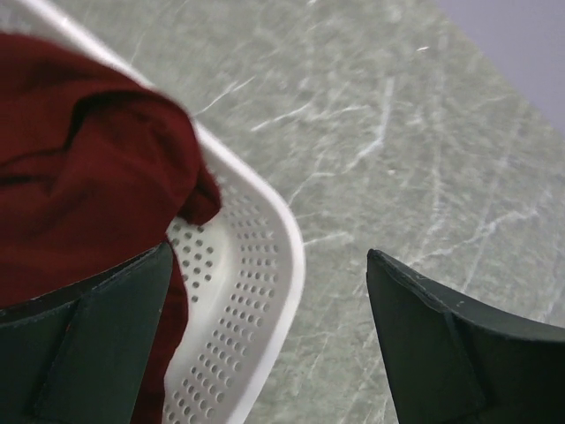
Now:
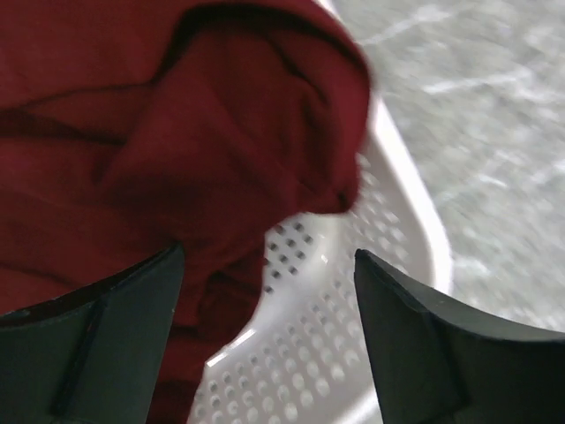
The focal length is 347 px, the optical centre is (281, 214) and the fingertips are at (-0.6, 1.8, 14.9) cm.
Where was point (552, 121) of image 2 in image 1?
[338, 127]
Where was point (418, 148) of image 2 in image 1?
[262, 166]
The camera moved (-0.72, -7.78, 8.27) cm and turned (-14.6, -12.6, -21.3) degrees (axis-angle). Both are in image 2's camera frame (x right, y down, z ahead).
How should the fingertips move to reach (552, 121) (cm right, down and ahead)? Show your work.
Same point in image 1: (338, 127)
Lens distortion: small
Corrected for the turn = (338, 127) rotated by (14.6, 12.6, 21.3) degrees = (481, 64)
Shift in x = 481 - 552 = -71 px
Pixels from centre = 481 - 281 = 200 px
Depth = (focal length * move right - pixels from centre * move ahead) / shift = (347 * (-0.72) - 200 * 8.27) / (-71) = (-249.84 - 1654) / (-71) = -1903.84 / (-71) = 26.8 cm
Right of the camera ≈ 21.3 cm
Down from the camera ≈ -7.3 cm
Offset = (right, down, depth) - fingertips = (21.3, -7.3, 26.8) - (-0.6, 1.8, 14.9) = (21.9, -9.1, 11.9) cm
Is that point where the fingertips would close? no
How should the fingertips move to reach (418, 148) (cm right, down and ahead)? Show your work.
Same point in image 1: (262, 166)
Lens distortion: small
Corrected for the turn = (262, 166) rotated by (14.6, 12.6, 21.3) degrees = (377, 81)
Shift in y = 81 - 148 = -67 px
Pixels from centre = 81 - 214 = -133 px
Depth = (focal length * move down - pixels from centre * move ahead) / shift = (347 * (-7.78) - (-133) * 8.27) / (-67) = (-2699.66 - (-1099.91)) / (-67) = -1599.75 / (-67) = 23.9 cm
Right of the camera ≈ 9.6 cm
Down from the camera ≈ -4.5 cm
Offset = (right, down, depth) - fingertips = (9.6, -4.5, 23.9) - (-0.6, 1.8, 14.9) = (10.2, -6.3, 9.0) cm
Is that point where the fingertips would close? no
